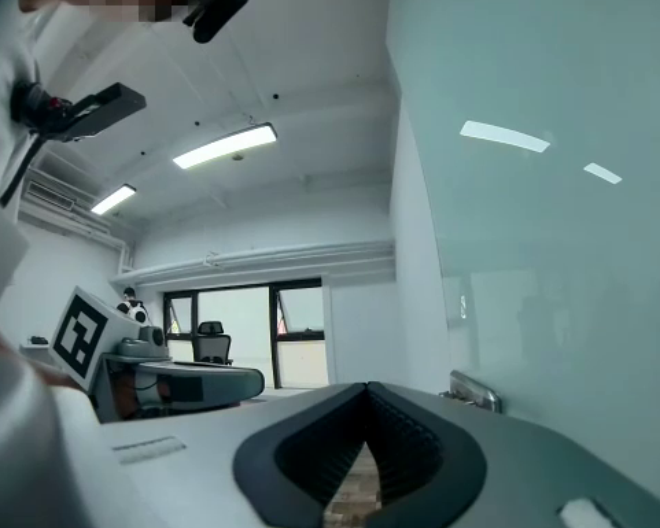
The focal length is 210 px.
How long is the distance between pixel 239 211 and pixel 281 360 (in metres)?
2.39

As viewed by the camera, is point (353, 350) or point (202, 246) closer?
point (353, 350)

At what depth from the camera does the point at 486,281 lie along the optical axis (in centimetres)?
26.5

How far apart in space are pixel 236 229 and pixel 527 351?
11.701 feet

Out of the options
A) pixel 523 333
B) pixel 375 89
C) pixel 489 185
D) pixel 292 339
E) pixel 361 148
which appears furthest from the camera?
pixel 292 339

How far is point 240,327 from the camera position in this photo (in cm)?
311.8

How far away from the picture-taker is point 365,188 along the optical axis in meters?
2.89

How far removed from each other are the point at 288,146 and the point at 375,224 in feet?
4.94

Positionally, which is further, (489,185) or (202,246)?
(202,246)

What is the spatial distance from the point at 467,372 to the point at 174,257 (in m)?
4.30

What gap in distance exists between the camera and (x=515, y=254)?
19.5 cm

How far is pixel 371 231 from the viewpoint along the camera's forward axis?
2710 millimetres

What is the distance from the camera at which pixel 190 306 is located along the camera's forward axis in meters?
3.41

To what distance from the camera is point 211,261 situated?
278.0 centimetres

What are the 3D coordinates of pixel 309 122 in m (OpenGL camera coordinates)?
(-0.278, 1.614, -2.182)

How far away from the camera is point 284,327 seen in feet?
9.85

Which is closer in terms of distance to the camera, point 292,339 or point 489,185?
point 489,185

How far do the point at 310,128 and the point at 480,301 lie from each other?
2616mm

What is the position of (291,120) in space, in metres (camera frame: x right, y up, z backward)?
(-0.477, 1.627, -2.149)

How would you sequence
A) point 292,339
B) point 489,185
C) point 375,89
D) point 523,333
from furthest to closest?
1. point 292,339
2. point 375,89
3. point 489,185
4. point 523,333

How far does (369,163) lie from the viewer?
275.0 cm

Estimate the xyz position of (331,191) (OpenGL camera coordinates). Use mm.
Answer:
(4, 1069, -3005)

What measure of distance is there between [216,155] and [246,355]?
2.69m
